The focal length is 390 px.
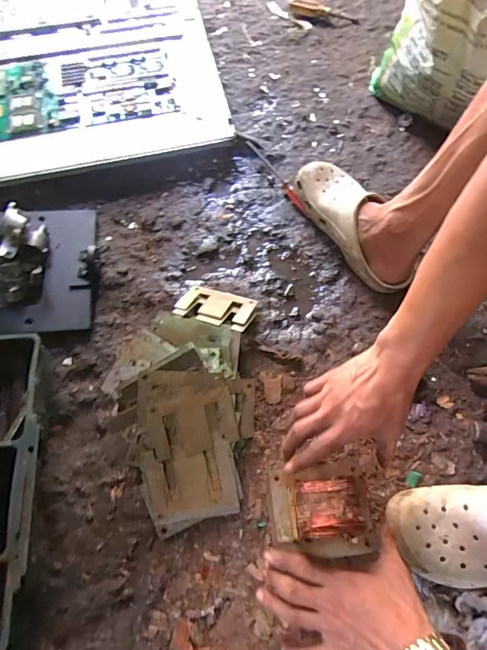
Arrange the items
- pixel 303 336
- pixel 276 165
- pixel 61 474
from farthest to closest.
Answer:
pixel 276 165 → pixel 303 336 → pixel 61 474

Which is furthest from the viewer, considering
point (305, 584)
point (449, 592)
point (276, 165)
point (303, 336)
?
point (276, 165)

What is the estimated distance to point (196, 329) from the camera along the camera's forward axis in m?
0.59

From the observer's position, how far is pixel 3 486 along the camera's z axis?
0.48 m

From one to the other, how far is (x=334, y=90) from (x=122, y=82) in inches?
17.08

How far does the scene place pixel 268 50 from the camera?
2.805ft

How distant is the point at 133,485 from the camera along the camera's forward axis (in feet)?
1.76

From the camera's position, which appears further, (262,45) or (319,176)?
(262,45)

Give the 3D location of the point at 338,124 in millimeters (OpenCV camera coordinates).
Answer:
(189, -398, 779)

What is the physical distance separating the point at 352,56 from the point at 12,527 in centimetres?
104.8

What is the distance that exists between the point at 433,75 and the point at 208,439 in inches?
26.96

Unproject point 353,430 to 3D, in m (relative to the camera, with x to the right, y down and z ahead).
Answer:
(0.118, 0.113, 0.420)

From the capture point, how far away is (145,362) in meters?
0.55

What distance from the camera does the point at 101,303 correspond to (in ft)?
2.13

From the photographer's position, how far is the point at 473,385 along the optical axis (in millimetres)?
582

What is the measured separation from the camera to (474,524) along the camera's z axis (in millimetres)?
456

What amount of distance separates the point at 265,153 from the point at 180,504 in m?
0.63

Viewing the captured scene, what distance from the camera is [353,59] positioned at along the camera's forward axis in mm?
855

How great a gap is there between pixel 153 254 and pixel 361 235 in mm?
352

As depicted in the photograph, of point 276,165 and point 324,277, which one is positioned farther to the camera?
point 276,165

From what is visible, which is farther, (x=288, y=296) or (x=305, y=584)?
(x=288, y=296)

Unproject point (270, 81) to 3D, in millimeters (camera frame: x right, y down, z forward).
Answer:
(58, -514, 826)

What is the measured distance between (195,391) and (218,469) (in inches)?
4.30
